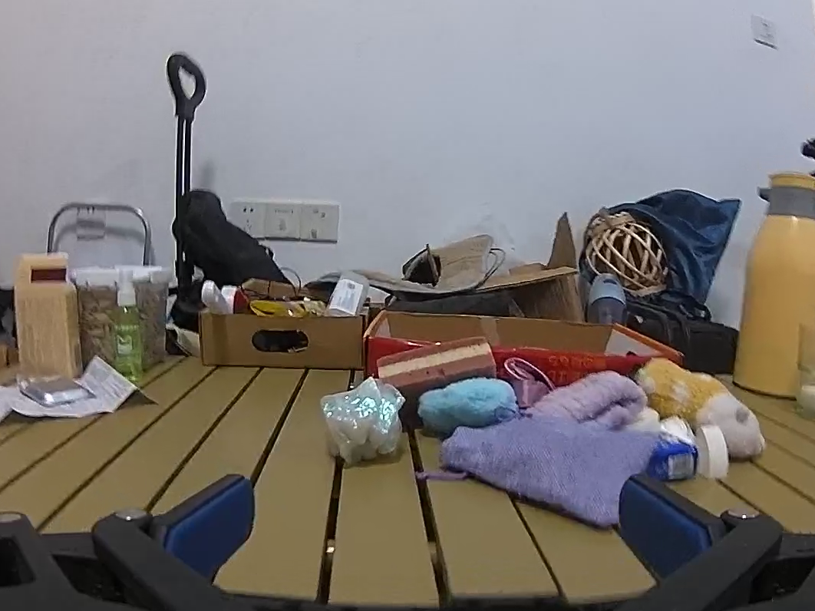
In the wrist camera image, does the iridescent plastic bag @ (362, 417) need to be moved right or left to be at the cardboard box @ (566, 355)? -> right
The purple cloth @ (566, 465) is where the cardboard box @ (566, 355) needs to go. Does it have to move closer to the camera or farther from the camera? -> closer
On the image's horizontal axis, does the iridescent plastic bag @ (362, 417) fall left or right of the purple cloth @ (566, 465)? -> left
